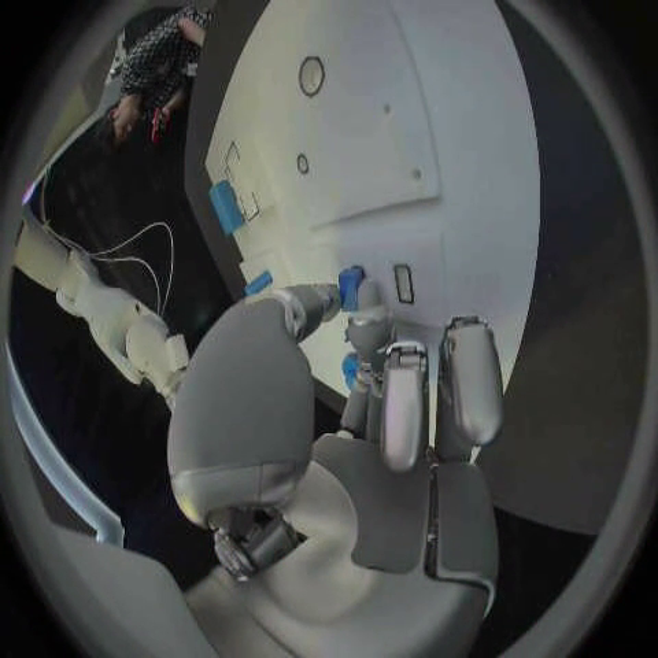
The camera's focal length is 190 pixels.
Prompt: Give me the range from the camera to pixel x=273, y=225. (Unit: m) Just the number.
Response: 0.192

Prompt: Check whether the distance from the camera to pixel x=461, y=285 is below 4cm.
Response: No

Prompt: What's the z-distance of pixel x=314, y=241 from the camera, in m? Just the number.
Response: 0.160

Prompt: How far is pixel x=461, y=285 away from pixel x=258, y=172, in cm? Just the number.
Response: 18.7

